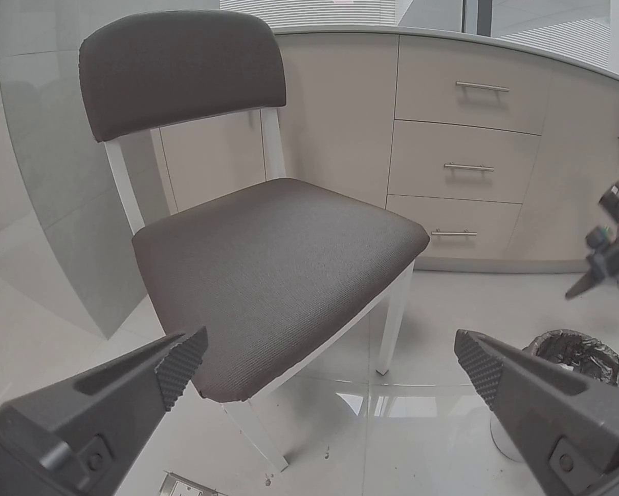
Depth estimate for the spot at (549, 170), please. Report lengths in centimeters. The camera is 59.8 cm from the spot at (549, 170).
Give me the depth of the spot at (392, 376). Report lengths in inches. Roughly 25.7 in.
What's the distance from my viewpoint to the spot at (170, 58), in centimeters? The depth is 33.7 cm.
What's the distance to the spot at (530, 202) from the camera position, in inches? 26.5 in or so.
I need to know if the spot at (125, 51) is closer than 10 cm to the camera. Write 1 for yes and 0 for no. 0
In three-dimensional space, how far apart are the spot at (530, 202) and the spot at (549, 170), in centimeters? Estimated: 11.9 cm.
